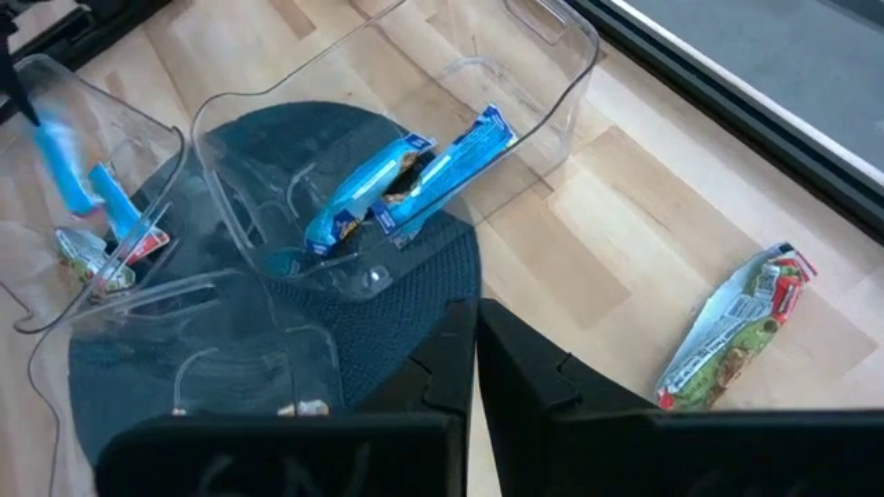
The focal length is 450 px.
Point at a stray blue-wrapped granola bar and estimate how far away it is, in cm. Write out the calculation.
Position in the image: (361, 191)
Endpoints: (308, 247), (416, 134)
Apparent size = √((416 − 308)² + (247 − 134)²) = 156 px
True size ≈ 12.9 cm
Distance = focal length × true size / apparent size = 450 × 12.9 / 156 = 37.2 cm
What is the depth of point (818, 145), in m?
0.300
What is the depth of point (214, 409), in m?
0.351
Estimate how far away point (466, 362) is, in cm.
7.3
